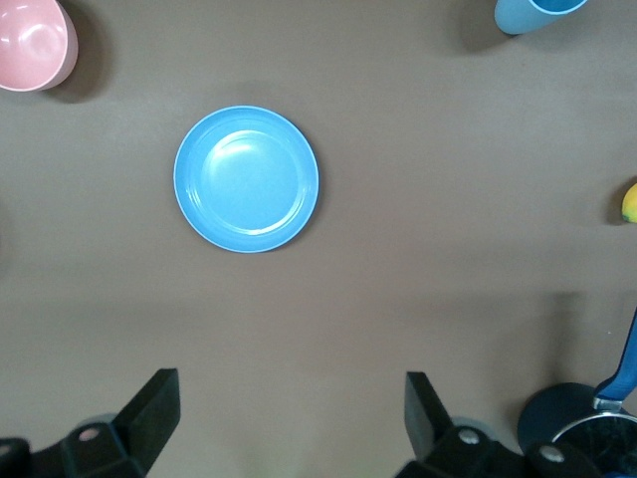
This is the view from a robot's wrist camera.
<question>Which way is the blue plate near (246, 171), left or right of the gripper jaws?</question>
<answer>left</answer>
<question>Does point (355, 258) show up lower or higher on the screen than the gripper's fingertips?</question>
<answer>higher</answer>
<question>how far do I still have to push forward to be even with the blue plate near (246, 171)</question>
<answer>about 39.6 cm</answer>
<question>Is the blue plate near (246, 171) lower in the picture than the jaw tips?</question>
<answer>no</answer>
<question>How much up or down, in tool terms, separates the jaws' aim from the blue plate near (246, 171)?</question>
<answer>up 11.2 cm</answer>
